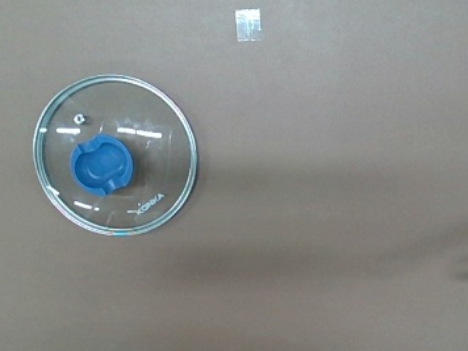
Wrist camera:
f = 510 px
Planning a pinch grasp on the blue knob @ (101, 161): how wide is it? Tell me briefly.
59 millimeters
Distance of the blue knob @ (101, 161) from the lens? Tell me briefly.
Somewhere near 495 millimeters.
